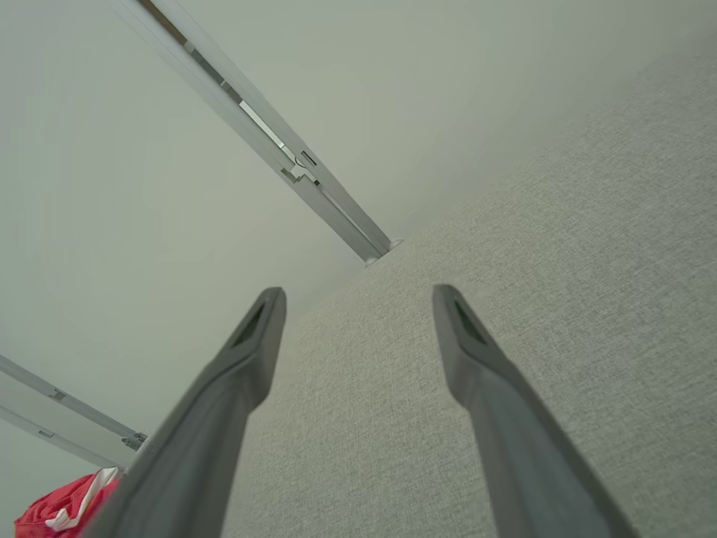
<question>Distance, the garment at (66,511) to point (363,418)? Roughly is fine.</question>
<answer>Somewhere around 45 cm.</answer>
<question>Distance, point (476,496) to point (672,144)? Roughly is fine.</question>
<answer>Somewhere around 28 cm.</answer>
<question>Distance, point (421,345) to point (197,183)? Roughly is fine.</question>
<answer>Somewhere around 60 cm.</answer>
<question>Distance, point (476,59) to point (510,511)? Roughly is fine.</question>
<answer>Somewhere around 69 cm.</answer>
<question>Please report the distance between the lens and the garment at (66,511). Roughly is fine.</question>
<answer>Close to 44 cm.</answer>
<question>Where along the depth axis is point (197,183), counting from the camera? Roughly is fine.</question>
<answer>72 cm or so.</answer>
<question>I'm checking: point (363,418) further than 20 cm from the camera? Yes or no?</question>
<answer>yes</answer>
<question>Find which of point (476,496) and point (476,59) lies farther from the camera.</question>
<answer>I'd go with point (476,59).</answer>
